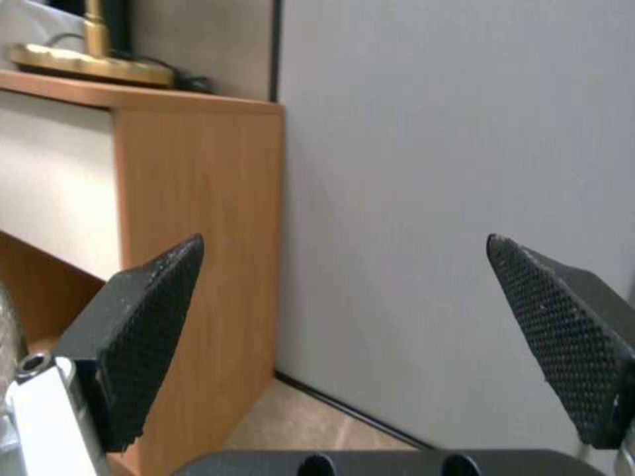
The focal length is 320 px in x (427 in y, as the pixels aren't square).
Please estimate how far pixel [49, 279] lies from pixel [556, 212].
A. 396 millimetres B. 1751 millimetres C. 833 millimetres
C.
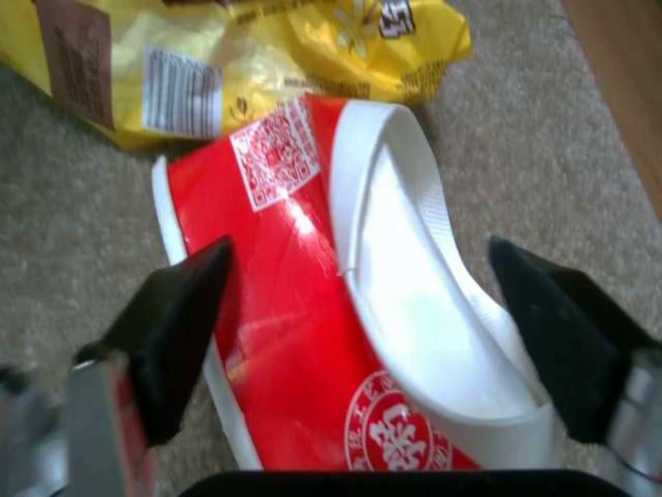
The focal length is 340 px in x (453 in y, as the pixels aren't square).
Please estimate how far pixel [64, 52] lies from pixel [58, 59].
4 millimetres
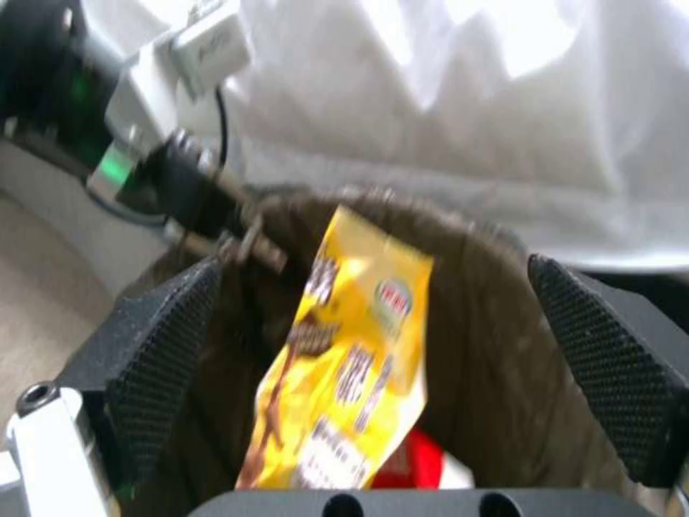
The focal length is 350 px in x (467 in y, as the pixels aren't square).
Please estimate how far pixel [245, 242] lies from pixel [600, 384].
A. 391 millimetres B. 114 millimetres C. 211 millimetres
C.
